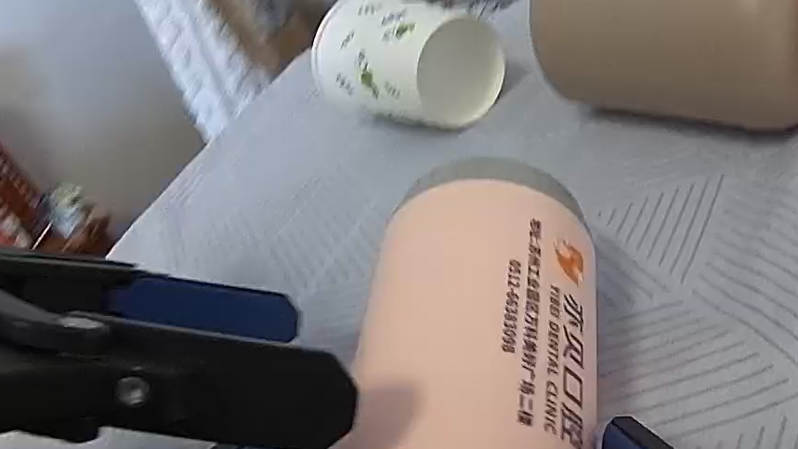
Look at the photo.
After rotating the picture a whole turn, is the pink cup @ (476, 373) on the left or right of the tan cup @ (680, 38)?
Left

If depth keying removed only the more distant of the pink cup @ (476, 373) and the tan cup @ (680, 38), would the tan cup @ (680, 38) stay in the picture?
No

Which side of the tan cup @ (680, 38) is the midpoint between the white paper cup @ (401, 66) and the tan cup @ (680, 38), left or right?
Left

